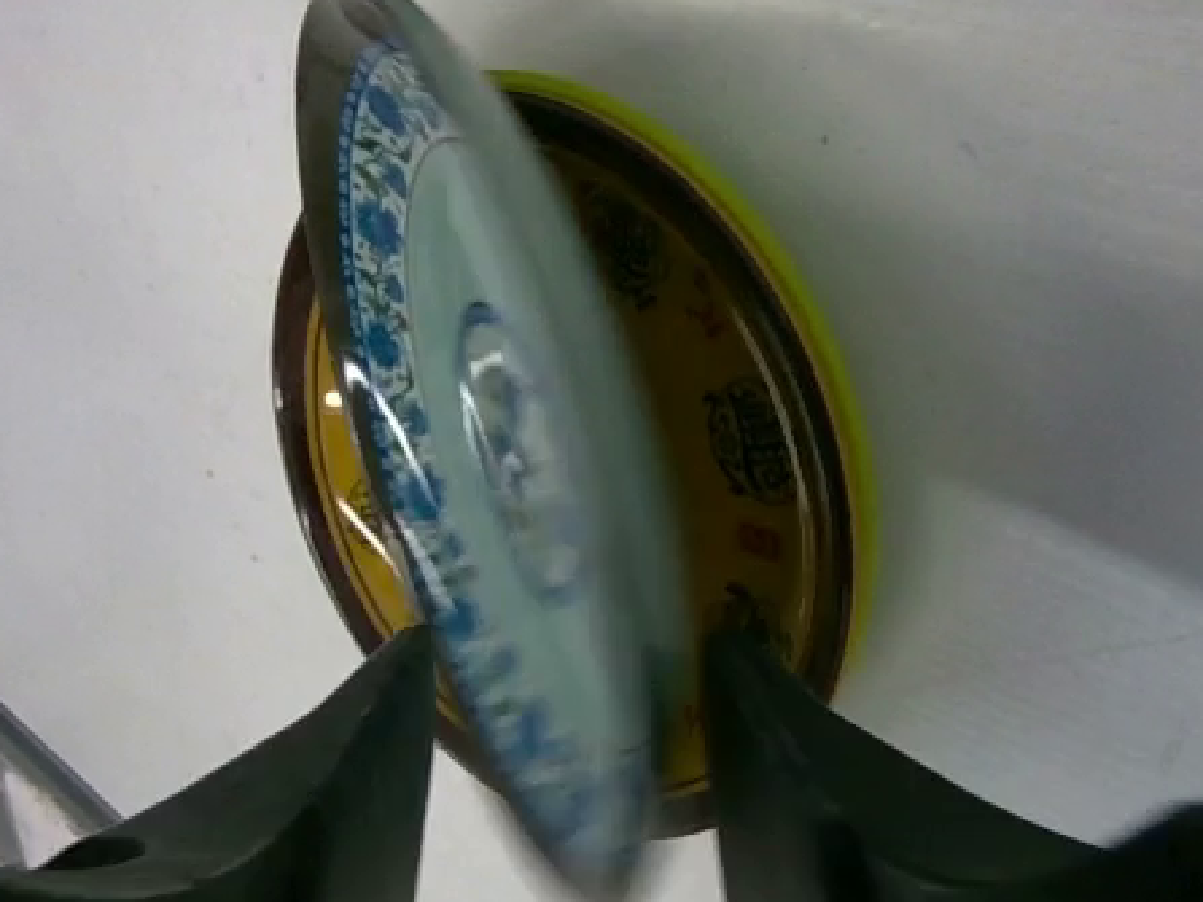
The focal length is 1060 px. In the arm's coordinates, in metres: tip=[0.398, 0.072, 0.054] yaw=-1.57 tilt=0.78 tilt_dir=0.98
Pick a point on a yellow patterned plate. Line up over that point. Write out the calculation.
Yellow patterned plate: pixel (741, 372)
Spot straight below the gripper: (756, 519)
Error right in the picture ≈ -0.006 m
Error up in the picture ≈ 0.025 m
Picture right, in the arm's axes = (cos(yaw), sin(yaw)) = (cos(-1.57), sin(-1.57)) = (0.001, -1.000)
Picture up, in the arm's axes = (-sin(yaw), cos(yaw)) = (1.000, 0.001)
Move = error right × picture right + error up × picture up = -0.006 × (0.001, -1.000) + 0.025 × (1.000, 0.001) = (0.025, 0.006) m
Target = tip + move = (0.398, 0.072) + (0.025, 0.006) = (0.423, 0.078) m
Distance to move = √(0.025² + 0.006²) = 0.026 m
Already lined up (within 0.02 m)? 0.026 ≥ 0.02, so no
